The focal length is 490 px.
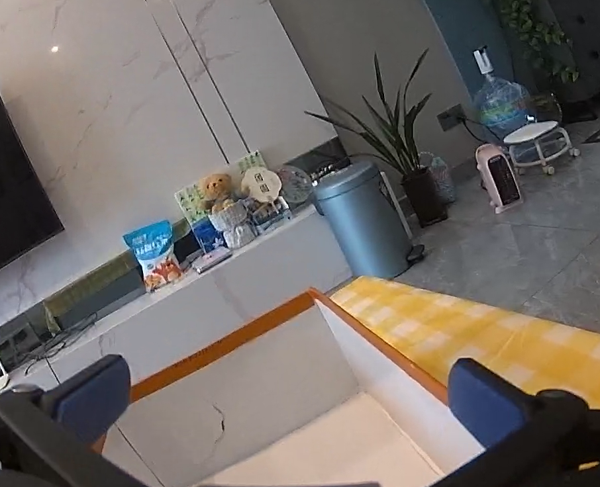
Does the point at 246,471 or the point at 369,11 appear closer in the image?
the point at 246,471

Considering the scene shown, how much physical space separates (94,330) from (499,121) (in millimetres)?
1961

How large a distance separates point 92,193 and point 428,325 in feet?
5.462

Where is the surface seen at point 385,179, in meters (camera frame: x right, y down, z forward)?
(0.325, -0.242, 1.865)

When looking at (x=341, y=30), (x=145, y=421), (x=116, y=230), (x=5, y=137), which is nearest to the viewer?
(x=145, y=421)

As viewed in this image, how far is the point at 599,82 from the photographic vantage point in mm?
2243

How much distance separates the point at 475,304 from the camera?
0.485 m

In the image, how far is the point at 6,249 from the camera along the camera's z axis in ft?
5.427

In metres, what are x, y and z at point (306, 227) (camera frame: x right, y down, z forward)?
(0.023, -0.060, 1.837)

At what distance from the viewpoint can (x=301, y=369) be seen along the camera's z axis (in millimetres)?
423

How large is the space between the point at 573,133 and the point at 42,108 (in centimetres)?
243.2

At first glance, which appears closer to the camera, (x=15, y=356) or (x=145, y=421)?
(x=145, y=421)

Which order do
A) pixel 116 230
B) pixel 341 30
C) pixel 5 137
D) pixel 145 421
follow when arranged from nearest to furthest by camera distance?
pixel 145 421 → pixel 5 137 → pixel 116 230 → pixel 341 30

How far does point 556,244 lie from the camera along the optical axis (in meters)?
1.338

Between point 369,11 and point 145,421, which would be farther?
point 369,11

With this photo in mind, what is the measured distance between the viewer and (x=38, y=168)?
1.760 meters

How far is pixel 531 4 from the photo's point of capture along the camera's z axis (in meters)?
2.151

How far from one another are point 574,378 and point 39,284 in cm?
193.7

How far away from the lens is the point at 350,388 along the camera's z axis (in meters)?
0.437

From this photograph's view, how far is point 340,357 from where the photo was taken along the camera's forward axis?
42.9 cm

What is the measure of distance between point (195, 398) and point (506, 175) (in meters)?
1.620

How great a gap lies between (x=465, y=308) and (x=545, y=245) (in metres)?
1.045

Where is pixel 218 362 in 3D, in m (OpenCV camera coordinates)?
(-0.067, 0.099, 0.403)
